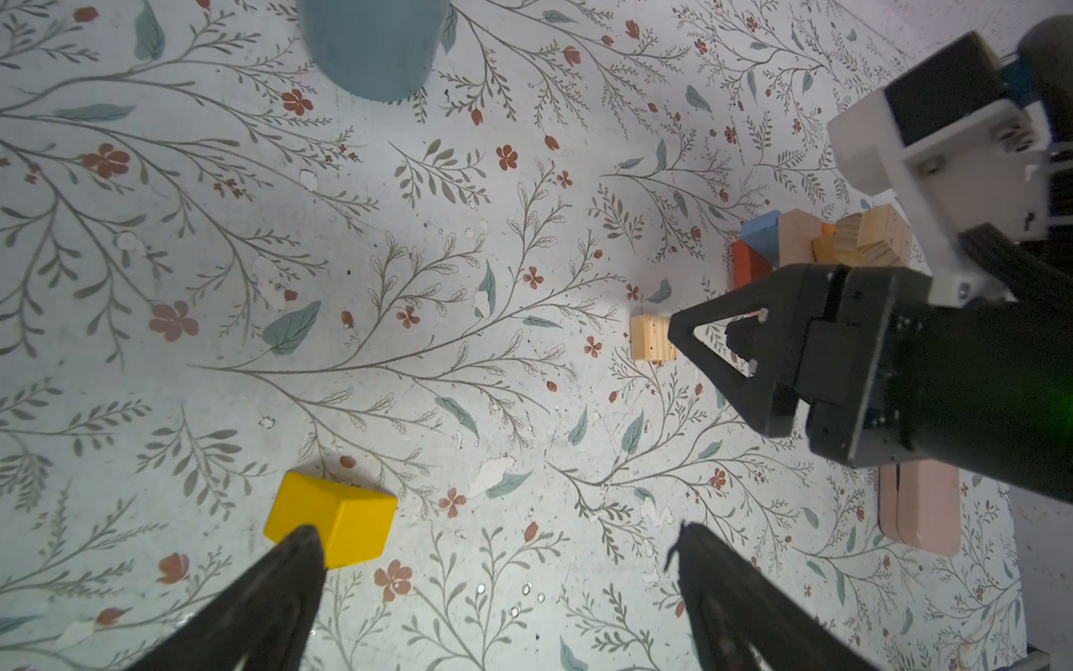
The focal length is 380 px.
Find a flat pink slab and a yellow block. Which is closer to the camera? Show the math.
Flat pink slab: pixel (920, 510), depth ≈ 34.4 cm
Yellow block: pixel (331, 518), depth ≈ 17.0 cm
Depths: 17.0 < 34.4
Answer: yellow block
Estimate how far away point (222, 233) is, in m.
0.192
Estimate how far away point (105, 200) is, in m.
0.176
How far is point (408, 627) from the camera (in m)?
0.203
